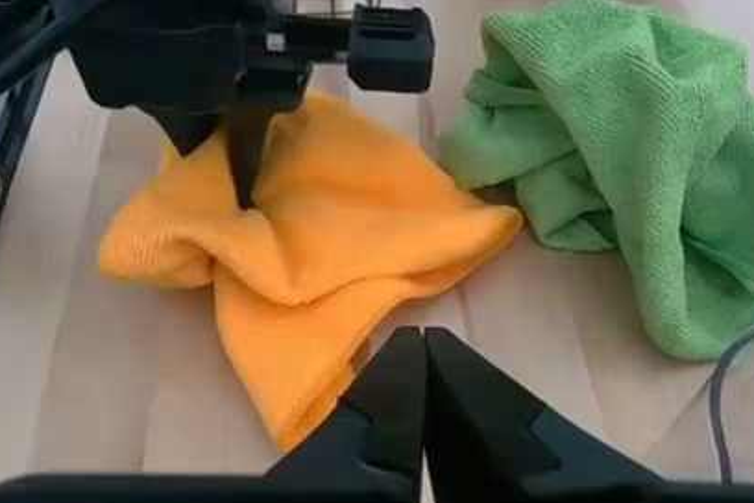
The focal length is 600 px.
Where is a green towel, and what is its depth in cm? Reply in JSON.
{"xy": [618, 121], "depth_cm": 24.3}
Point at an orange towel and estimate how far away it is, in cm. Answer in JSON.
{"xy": [363, 235], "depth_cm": 25.8}
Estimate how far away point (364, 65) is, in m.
0.229
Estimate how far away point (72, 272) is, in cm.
28.9
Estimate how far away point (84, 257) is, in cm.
29.4
